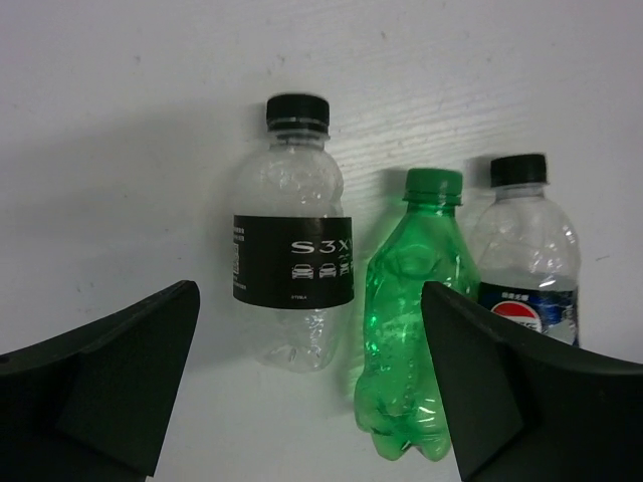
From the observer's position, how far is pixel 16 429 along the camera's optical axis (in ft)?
0.208

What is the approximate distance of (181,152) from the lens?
0.211m

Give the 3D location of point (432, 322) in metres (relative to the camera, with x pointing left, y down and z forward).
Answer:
(-0.037, 0.026, 0.135)

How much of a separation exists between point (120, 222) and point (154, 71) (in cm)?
8.2

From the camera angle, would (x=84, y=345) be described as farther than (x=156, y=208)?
No

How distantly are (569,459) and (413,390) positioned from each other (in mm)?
157

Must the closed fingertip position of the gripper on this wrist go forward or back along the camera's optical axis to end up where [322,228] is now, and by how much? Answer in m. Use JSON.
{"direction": "forward", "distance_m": 0.024}

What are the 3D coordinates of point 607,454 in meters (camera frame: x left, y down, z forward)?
(-0.041, 0.030, 0.056)

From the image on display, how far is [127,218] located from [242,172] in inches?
2.68

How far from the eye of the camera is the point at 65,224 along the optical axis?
0.685 feet

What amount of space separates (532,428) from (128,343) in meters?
0.092

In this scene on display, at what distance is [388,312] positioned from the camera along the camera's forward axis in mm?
210

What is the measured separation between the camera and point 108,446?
0.291 ft

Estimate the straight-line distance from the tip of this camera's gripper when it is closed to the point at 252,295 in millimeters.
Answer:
45

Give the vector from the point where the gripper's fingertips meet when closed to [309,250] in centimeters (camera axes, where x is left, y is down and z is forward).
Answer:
(0.0, -1.5, 2.4)

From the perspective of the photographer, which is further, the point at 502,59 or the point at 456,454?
the point at 502,59

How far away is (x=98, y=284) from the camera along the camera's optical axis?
218 millimetres

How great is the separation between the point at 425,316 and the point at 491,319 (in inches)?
1.76

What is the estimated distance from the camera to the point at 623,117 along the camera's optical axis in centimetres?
24.7

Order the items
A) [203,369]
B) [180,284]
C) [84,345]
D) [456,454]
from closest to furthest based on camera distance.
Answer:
[84,345] < [456,454] < [180,284] < [203,369]

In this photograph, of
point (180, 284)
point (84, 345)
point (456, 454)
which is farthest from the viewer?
point (180, 284)

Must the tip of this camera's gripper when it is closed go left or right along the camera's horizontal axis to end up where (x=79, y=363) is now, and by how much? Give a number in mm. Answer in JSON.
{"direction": "left", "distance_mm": 44}

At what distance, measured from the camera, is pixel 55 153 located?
20.1 cm

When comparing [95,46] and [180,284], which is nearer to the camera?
[180,284]

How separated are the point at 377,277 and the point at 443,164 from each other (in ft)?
0.269

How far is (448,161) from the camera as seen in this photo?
0.235m

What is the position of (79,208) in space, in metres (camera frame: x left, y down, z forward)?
(0.131, -0.020, 0.208)
